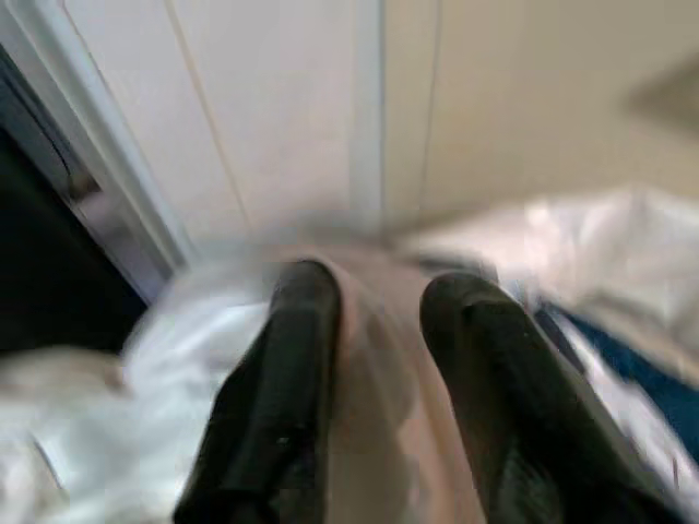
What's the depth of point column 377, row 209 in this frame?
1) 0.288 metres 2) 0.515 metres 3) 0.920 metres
2
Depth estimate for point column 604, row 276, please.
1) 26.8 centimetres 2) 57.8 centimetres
1
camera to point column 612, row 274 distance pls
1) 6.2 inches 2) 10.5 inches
2
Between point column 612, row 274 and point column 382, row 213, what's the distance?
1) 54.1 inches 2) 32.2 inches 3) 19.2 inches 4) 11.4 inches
4
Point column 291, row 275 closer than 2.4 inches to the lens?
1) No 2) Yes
1
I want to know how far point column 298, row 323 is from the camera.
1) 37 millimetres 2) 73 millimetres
2
